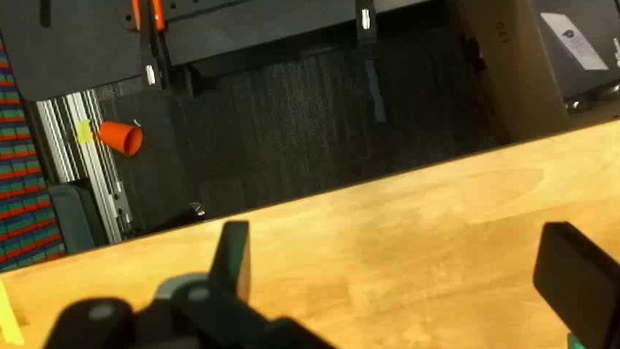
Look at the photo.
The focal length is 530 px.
Input: Depth reading at the spot at column 271, row 126? In metres, please.
Output: 1.39 metres
Input: Find the distance between the spot at column 285, row 102 and the camera. In metres, please.
Output: 1.37 metres
Input: Compare the depth of the spot at column 474, row 274 and the spot at column 22, row 197. Which is farther?
Output: the spot at column 22, row 197
Input: Give the 3D distance separating the spot at column 288, row 81 and the spot at column 271, row 126. In metres, please.
Output: 0.12 metres
Input: what is distance of the spot at column 288, row 81 to the camera
In metres, please.
Output: 1.37 metres
Input: camera to the spot at column 485, row 33 distance pls
In metres, please.
Output: 1.16 metres
Input: How far away does the spot at column 64, row 200 sit from the point where this was shot? In metres, please.
Output: 1.31 metres
